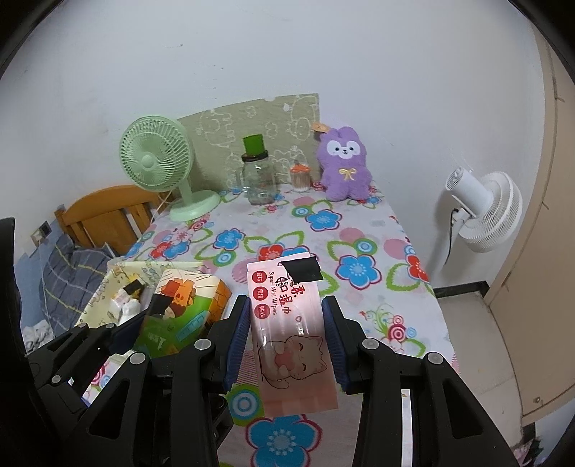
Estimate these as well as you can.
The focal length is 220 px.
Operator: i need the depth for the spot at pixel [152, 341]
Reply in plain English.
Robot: Estimated at 114 millimeters.
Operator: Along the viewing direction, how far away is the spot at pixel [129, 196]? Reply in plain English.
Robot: Approximately 716 millimeters.
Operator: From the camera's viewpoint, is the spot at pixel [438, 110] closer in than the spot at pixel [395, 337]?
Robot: No
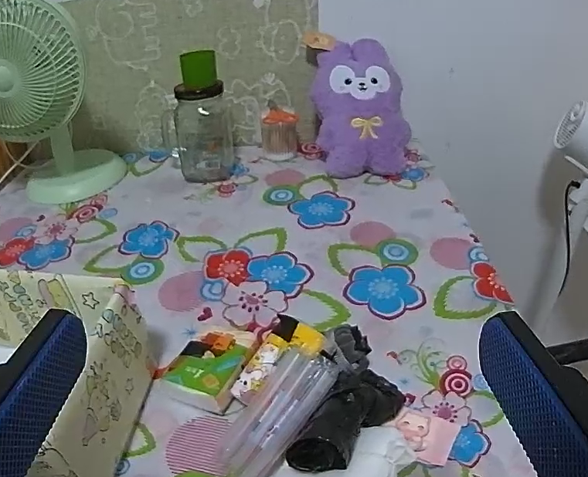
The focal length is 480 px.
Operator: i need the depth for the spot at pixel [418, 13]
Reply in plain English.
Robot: Estimated at 693 millimeters.
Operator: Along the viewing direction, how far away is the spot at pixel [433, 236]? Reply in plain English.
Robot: Approximately 540 millimeters.
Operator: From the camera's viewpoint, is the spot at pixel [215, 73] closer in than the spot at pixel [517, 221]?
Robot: Yes
